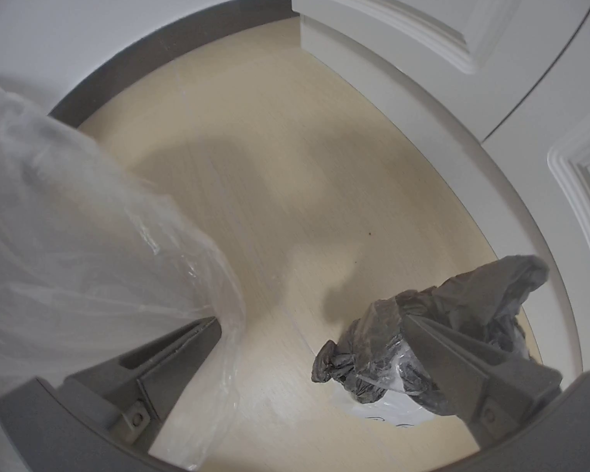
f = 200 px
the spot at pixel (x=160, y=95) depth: 12 inches
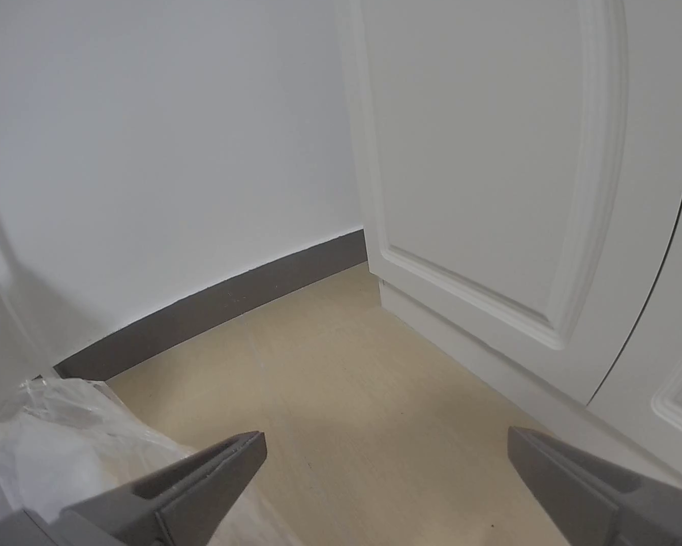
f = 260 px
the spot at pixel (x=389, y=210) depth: 15 inches
